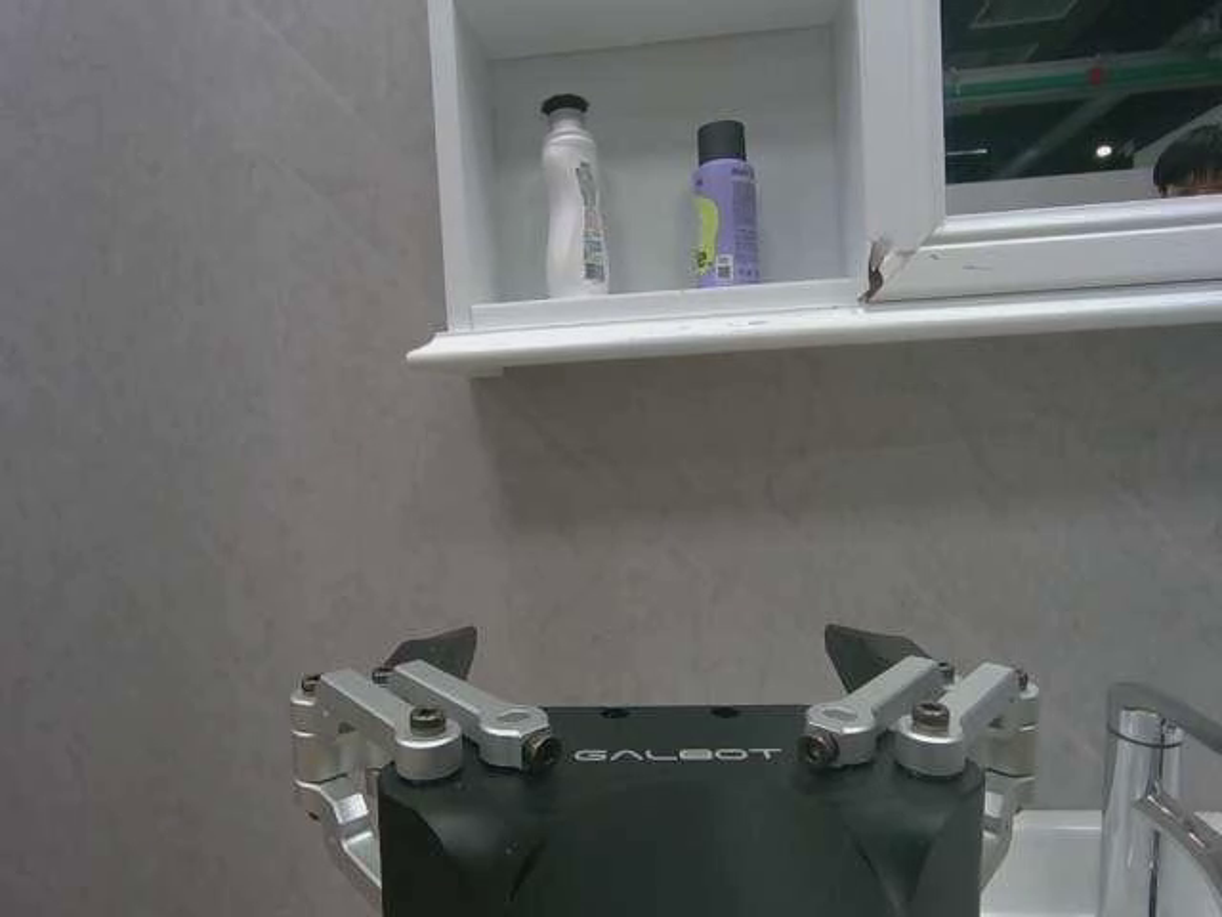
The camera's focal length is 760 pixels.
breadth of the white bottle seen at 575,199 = 2.8 cm
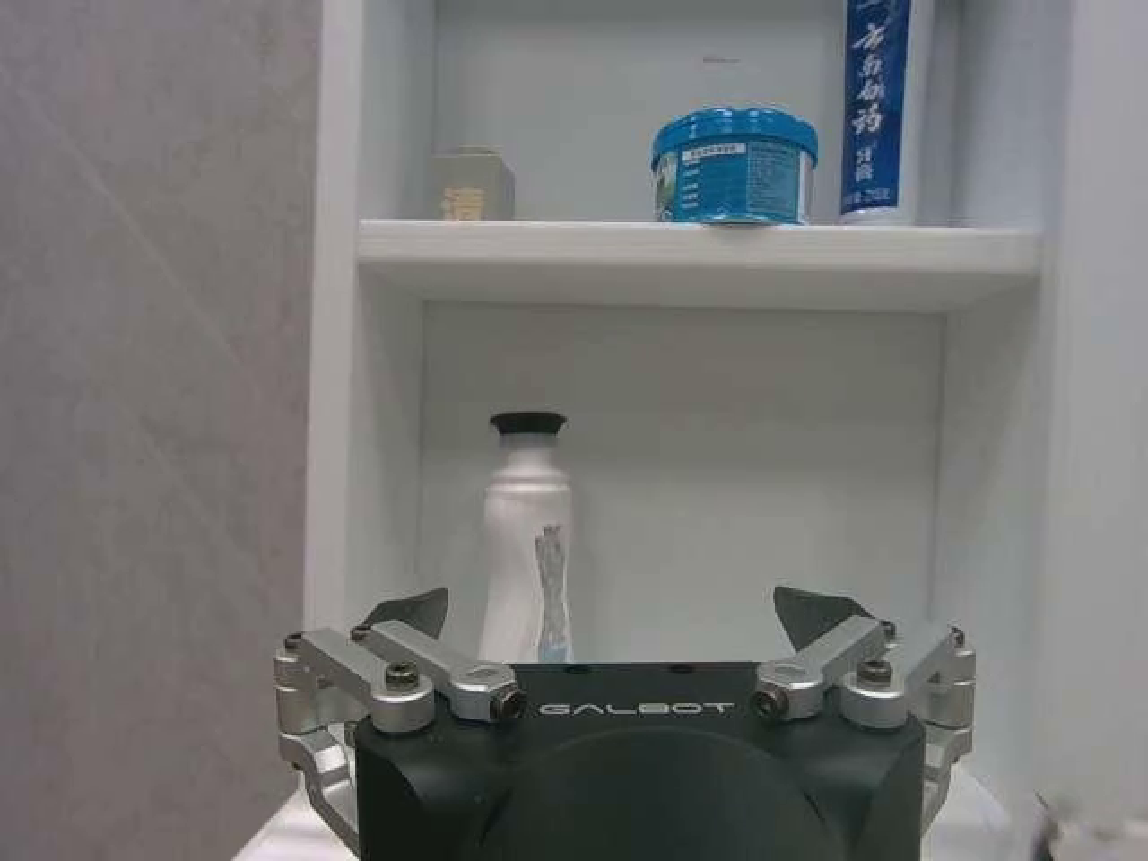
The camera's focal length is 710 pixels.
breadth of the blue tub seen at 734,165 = 4.3 cm
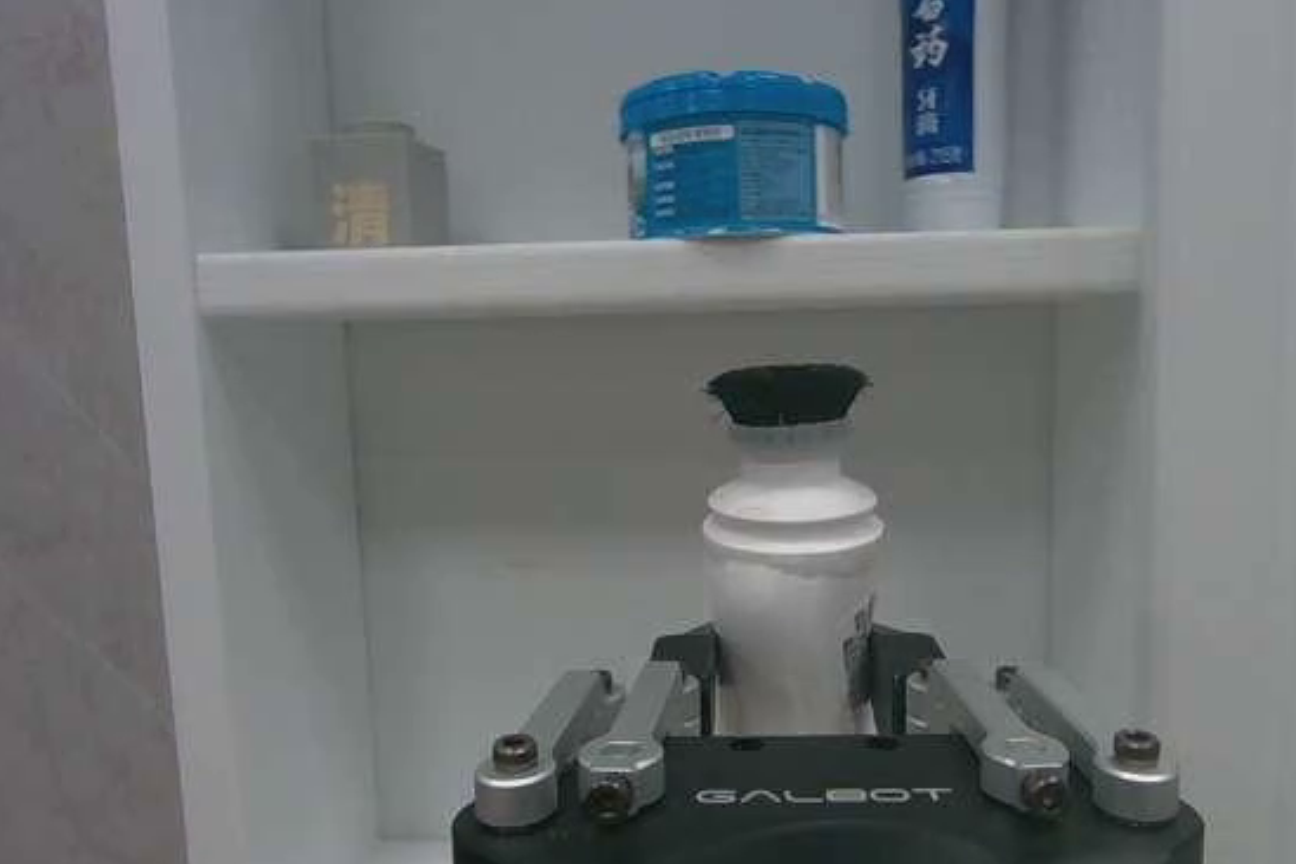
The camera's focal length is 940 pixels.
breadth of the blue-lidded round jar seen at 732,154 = 5.8 cm
